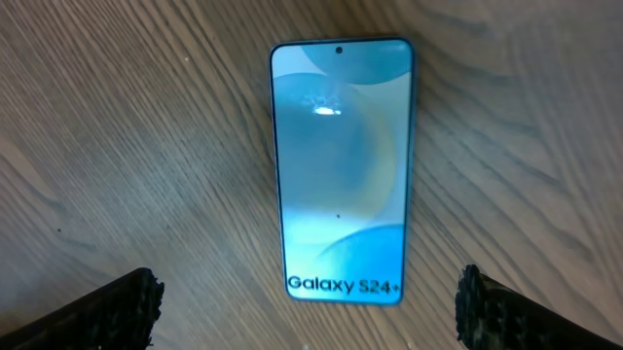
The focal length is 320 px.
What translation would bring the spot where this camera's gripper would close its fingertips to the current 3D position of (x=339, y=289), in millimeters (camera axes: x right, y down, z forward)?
(18, 39, 105)

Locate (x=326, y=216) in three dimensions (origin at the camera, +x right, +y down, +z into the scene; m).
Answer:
(0.008, 0.024, 0.187)

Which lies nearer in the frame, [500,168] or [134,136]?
[500,168]

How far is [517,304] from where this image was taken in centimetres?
7.2

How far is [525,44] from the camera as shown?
0.515ft

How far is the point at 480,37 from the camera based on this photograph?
158 mm

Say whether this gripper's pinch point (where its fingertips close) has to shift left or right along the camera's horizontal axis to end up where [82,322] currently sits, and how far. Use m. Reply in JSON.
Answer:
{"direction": "left", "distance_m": 0.048}

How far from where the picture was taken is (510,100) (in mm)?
165

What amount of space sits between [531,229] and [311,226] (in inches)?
5.09

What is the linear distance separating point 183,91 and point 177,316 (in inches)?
6.50

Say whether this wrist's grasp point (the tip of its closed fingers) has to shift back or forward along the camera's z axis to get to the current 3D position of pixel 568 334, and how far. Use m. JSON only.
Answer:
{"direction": "back", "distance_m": 0.036}

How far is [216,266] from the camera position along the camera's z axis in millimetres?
219

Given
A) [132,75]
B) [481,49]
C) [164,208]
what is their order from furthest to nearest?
[164,208] > [132,75] > [481,49]

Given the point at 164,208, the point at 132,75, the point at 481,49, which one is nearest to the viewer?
the point at 481,49

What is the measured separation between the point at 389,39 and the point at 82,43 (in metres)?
0.178

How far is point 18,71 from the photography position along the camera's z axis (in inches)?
7.73

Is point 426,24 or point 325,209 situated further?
point 325,209

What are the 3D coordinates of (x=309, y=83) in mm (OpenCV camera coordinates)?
(-2, -49, 167)

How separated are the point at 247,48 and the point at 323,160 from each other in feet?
0.247

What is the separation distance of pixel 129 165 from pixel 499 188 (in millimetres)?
227

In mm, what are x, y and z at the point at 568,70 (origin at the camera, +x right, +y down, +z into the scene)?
(129, -53, 158)

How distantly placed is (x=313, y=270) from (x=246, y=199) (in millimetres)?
62

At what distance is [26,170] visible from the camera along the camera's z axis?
216 millimetres

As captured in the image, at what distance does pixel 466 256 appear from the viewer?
0.631ft

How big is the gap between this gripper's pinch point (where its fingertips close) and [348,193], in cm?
9.2

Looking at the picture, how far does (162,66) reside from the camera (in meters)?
0.184

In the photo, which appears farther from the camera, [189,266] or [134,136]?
[189,266]
